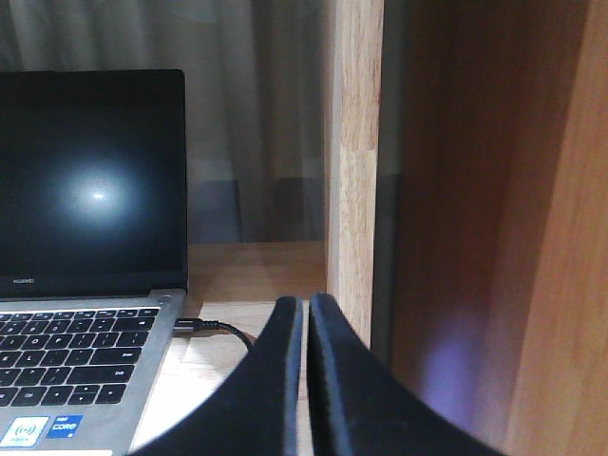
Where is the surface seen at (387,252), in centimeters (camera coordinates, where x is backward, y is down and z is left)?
(-73.5, 6.3, -12.9)

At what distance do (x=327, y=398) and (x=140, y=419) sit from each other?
0.947ft

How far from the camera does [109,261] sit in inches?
18.15

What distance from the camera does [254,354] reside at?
3.44 inches

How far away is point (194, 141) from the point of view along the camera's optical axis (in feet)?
1.924

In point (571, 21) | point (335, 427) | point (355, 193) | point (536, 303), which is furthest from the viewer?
point (536, 303)

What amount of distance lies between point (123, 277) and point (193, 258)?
0.099m

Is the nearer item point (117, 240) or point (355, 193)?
point (355, 193)

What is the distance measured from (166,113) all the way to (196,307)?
0.633 ft

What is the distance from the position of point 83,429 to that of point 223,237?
32.5 cm

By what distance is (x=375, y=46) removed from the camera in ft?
0.687

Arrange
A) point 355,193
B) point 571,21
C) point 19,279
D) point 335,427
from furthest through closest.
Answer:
point 19,279 → point 571,21 → point 355,193 → point 335,427

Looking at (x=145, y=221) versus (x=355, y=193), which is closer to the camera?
(x=355, y=193)

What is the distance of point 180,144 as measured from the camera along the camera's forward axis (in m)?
0.470

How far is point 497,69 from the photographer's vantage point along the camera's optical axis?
1.297ft

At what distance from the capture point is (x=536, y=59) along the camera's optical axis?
0.333m

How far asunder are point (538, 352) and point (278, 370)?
326 millimetres

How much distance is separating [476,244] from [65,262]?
0.395 metres

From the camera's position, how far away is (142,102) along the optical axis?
46.7 cm

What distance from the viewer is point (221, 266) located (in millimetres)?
526

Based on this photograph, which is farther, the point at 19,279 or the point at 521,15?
the point at 19,279

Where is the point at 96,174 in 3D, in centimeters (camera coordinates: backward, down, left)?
(-46.3, -3.7, 20.3)

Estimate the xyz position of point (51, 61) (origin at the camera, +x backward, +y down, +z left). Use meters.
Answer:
(-0.557, -0.177, 0.296)
